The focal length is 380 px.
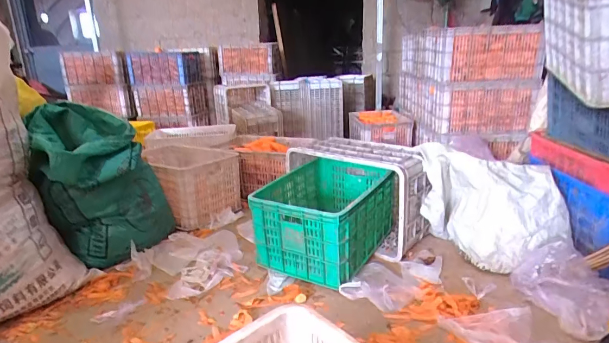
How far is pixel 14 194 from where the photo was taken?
109.0 cm

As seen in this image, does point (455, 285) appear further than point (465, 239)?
No

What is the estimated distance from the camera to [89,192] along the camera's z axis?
1.255 m

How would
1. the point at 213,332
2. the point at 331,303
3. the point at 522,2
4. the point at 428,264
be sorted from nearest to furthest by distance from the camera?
the point at 213,332
the point at 331,303
the point at 428,264
the point at 522,2

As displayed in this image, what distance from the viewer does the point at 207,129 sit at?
96.72 inches

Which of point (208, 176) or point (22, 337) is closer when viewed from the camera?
point (22, 337)

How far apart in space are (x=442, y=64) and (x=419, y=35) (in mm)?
513

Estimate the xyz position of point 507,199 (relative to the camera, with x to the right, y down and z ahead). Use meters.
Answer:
(0.633, 0.087, 1.182)

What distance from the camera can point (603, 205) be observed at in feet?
3.619

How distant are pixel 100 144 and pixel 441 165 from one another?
3.762ft

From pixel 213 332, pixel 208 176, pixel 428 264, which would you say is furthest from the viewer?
pixel 208 176

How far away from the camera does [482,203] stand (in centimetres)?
121.4

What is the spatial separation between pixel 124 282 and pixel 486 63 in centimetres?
185.7

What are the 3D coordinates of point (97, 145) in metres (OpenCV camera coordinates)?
(-0.654, -0.081, 1.199)

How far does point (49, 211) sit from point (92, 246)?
6.93 inches

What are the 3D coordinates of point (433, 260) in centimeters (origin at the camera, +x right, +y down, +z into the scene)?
(44.1, 30.2, 129.2)

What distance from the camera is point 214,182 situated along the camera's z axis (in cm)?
170.8

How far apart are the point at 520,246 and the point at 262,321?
0.941 metres

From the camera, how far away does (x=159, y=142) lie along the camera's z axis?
2169 mm

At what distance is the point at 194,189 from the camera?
64.01 inches

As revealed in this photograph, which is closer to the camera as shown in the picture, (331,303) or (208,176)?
(331,303)

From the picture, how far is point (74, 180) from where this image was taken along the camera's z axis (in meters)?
1.127

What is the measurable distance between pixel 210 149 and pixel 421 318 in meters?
1.335
